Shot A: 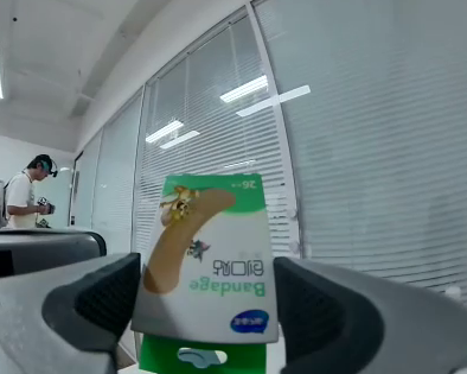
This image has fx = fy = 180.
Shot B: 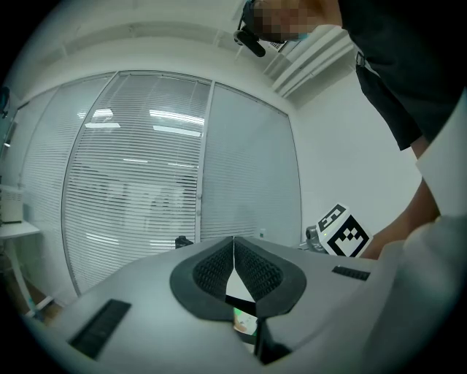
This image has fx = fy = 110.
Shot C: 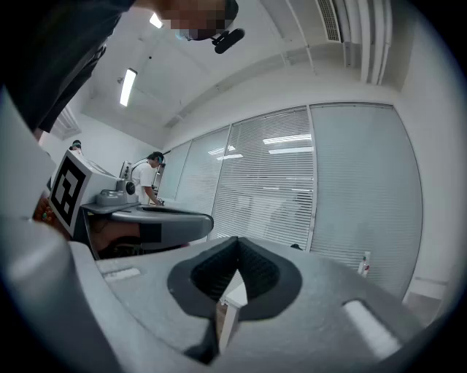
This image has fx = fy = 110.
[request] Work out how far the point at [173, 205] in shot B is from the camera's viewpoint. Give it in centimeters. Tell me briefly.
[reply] 64.4 centimeters from the camera.
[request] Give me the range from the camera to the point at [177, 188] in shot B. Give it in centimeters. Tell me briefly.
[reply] About 67.1 centimeters.
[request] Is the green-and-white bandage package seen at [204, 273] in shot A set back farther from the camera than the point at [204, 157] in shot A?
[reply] Nope
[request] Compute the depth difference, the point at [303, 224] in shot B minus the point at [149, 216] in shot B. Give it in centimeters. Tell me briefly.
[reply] By about 60.6 centimeters.
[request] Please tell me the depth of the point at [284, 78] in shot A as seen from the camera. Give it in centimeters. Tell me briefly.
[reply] Somewhere near 67.7 centimeters.
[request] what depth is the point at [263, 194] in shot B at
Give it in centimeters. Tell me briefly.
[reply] Close to 94.0 centimeters.
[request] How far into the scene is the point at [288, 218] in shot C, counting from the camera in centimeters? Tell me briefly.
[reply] 88.0 centimeters, roughly.
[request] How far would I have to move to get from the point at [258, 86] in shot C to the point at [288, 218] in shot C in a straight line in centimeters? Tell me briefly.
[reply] Approximately 214.5 centimeters.
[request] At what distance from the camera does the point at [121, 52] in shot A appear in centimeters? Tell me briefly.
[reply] About 193.2 centimeters.
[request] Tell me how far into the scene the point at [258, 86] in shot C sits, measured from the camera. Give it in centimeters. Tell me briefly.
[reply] The point at [258, 86] in shot C sits about 155.1 centimeters away.
